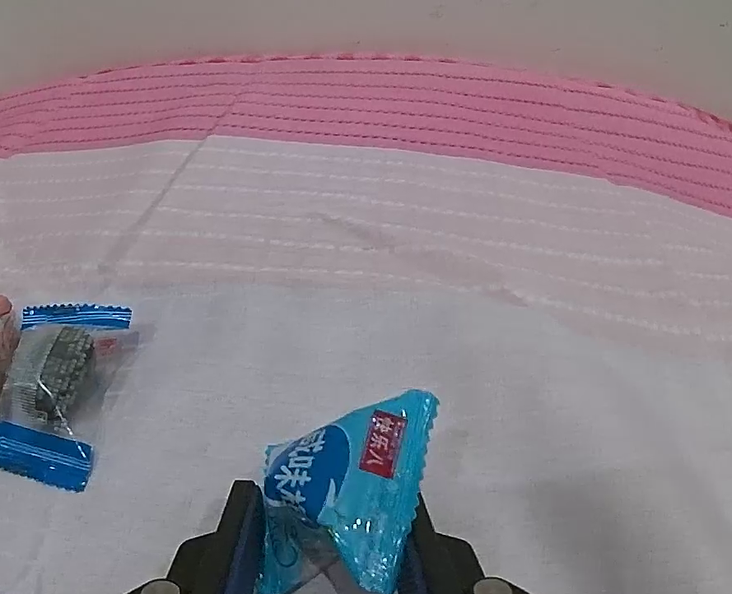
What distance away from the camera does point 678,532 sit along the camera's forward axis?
11.3 centimetres

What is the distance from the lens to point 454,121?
0.964 feet

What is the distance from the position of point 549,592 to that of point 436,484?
0.135 ft

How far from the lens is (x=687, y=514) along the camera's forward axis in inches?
4.62

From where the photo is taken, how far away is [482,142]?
0.277m

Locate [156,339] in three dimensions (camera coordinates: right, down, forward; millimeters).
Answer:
(-67, 13, 154)

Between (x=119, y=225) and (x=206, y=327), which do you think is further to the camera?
(x=119, y=225)

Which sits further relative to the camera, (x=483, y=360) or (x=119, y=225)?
(x=119, y=225)

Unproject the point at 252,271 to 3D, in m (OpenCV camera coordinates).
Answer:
(-0.041, -0.010, 0.181)

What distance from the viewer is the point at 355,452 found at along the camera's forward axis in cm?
9.5

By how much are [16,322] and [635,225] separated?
0.911 feet

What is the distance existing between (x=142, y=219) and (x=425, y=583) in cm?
18.8

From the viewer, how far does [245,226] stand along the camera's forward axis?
20.2cm

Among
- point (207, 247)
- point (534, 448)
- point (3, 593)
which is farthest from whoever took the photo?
point (207, 247)

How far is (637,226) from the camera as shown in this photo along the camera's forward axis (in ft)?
0.754

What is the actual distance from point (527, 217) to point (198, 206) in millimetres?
145

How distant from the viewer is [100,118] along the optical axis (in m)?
0.295

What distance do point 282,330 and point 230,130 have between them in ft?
0.533

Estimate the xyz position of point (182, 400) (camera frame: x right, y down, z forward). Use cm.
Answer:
(-5.3, 2.9, 13.8)

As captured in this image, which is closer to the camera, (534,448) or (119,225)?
(534,448)

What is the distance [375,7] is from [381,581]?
376 mm

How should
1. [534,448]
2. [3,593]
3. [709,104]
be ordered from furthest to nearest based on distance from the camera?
[709,104], [534,448], [3,593]

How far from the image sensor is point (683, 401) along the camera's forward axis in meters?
0.148
